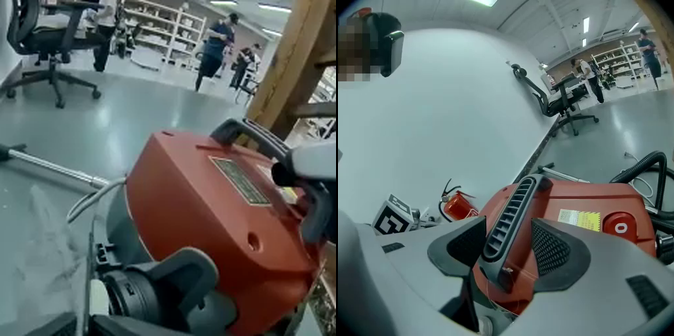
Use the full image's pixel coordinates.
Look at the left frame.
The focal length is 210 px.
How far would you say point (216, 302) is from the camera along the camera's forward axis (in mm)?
134

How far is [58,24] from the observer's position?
1.02 metres

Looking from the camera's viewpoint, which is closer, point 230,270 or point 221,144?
point 230,270

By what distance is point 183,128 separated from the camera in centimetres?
163.6

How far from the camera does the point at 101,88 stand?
178.6 centimetres

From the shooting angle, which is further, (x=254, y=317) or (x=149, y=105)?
(x=149, y=105)

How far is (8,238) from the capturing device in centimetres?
42.2

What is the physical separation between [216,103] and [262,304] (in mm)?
3107

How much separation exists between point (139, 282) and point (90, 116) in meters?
1.28

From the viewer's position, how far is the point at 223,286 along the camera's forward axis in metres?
0.13

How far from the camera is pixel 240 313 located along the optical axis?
141 mm

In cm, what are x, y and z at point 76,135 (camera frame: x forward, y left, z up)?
(100.8, 45.1, 18.2)

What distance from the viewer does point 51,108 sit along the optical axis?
1.19 meters

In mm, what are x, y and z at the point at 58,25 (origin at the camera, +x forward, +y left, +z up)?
(1015, 534, 858)

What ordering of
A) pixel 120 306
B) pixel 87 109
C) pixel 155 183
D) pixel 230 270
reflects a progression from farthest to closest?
1. pixel 87 109
2. pixel 155 183
3. pixel 230 270
4. pixel 120 306

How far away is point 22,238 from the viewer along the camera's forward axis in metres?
0.44

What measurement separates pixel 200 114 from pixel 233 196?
2073 mm

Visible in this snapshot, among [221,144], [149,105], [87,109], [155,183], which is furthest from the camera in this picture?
[149,105]

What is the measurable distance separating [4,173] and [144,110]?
1.21 m

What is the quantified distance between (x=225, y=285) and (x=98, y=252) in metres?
0.12

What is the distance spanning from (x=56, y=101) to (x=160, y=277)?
1.36 m

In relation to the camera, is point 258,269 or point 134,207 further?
point 134,207

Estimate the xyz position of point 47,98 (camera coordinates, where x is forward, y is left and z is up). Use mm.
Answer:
(1293, 789, 531)
